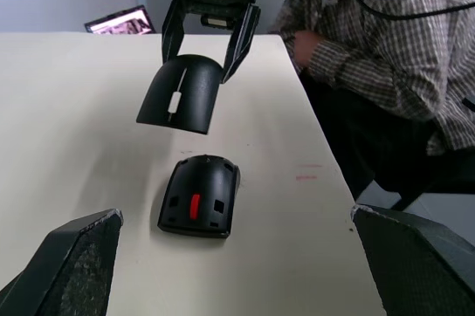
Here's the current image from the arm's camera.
the plain black mouse cover at pixel (181, 97) how wide
Measure in centimeters. Just the number.
=> 5.1
